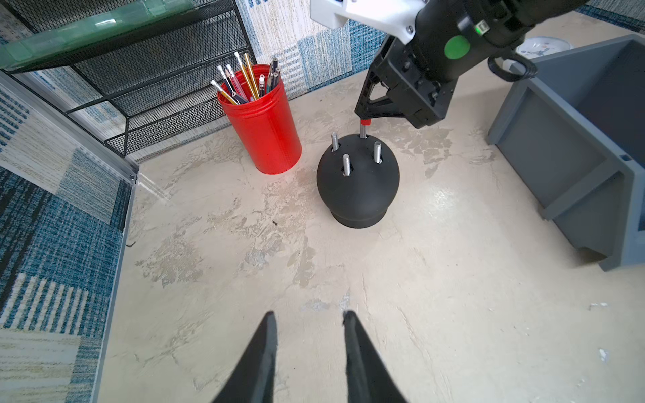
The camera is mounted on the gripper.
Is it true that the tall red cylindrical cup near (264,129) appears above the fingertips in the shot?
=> Yes.
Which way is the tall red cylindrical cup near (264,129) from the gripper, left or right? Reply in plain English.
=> To line up with the tall red cylindrical cup near (264,129), the gripper must shift left.
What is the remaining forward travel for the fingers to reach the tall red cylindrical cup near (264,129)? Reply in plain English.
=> The along-axis distance from the fingertips to the tall red cylindrical cup near (264,129) works out to 31.1 centimetres.
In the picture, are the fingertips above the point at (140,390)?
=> Yes.
